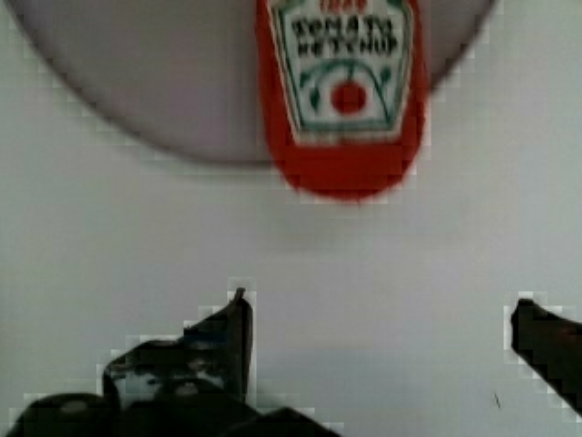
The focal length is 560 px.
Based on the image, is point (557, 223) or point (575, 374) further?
point (557, 223)

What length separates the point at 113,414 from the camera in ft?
0.321

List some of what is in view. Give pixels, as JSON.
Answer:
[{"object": "plate", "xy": [151, 82]}, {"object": "ketchup", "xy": [342, 97]}]

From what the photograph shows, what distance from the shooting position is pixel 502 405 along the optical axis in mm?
262

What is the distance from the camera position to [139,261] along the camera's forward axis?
26.3 centimetres

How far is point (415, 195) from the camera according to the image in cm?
27.0

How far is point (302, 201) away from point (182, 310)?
76mm

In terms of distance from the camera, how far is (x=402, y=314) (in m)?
0.261

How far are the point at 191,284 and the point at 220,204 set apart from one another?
4.0cm

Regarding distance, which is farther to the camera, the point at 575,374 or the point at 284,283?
the point at 284,283

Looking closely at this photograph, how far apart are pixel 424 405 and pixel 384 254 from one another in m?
0.070

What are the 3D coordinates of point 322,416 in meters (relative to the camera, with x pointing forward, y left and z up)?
(0.256, -0.014, -0.089)

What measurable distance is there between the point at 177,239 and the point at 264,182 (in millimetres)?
49

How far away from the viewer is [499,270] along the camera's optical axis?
10.61 inches

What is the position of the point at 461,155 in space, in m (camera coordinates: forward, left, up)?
(0.274, -0.082, 0.030)

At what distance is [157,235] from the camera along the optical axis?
0.869 ft

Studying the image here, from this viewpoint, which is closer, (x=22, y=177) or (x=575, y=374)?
(x=575, y=374)

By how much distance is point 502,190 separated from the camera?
274 millimetres
